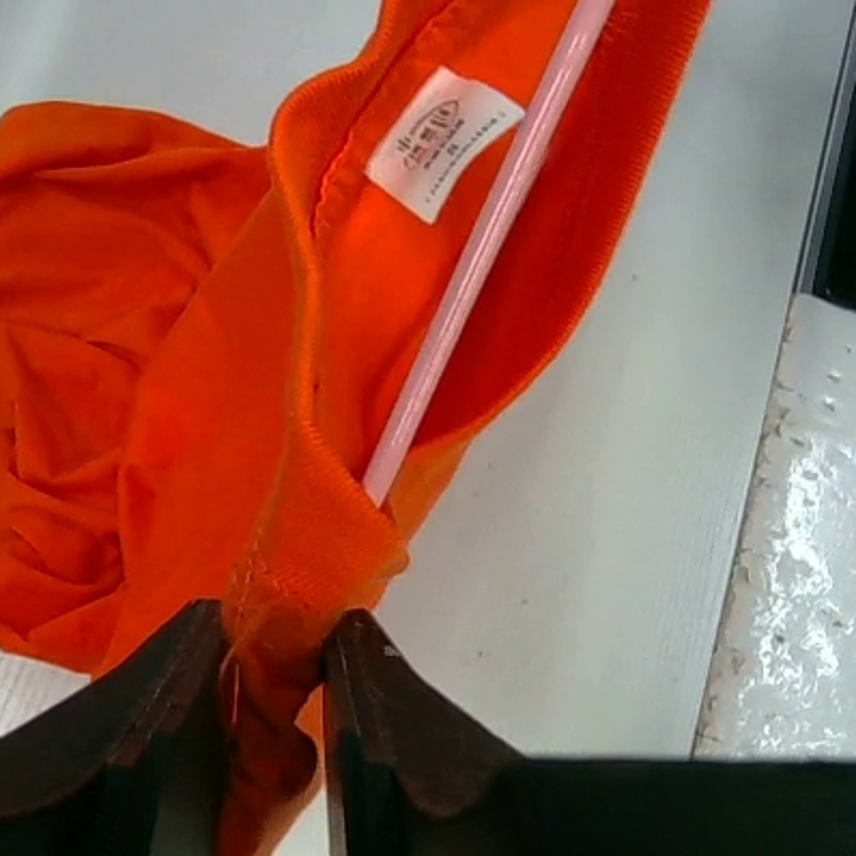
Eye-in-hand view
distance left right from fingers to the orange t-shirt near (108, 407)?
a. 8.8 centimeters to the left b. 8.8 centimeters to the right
a
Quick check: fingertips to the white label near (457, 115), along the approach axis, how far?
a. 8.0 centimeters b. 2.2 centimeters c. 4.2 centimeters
a
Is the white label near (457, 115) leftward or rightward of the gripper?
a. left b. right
b
